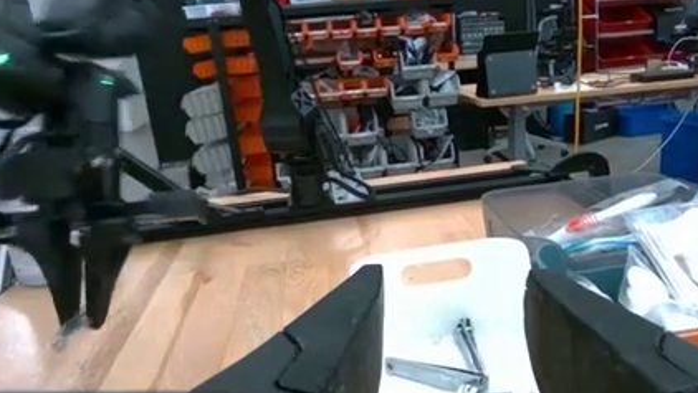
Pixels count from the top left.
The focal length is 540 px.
In three-dimensional space, how far apart are point (152, 324) and point (73, 241)? (in millimetres) Digits only.
172
Compared with point (81, 225), is point (604, 25) farther from the camera?
yep
how far is it point (81, 225) to point (444, 187)
(in millimetres) Digits only.
544
What's the distance between point (604, 25) and point (369, 65)? (in millimetres) Digits only.
3017
Of the two, point (369, 65) and point (73, 241), which is closest to the camera?
point (73, 241)
Please report the distance between the lens and point (152, 324). (in millimetres) Digits only.
561
which one is more distant point (444, 187) or point (204, 344)
point (444, 187)
